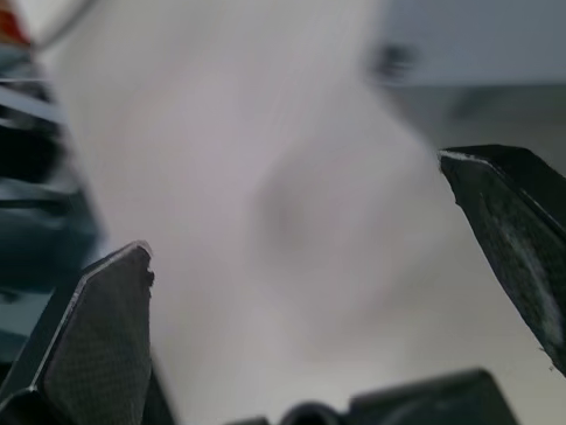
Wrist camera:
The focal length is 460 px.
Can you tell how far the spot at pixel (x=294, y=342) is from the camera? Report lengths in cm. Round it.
13 cm.
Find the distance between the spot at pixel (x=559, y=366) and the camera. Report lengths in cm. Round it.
7 cm.
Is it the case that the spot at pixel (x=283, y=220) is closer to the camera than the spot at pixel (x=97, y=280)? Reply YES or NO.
NO.
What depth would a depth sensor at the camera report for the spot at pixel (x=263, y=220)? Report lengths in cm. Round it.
14 cm.
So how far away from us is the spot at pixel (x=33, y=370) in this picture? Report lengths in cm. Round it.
6 cm.
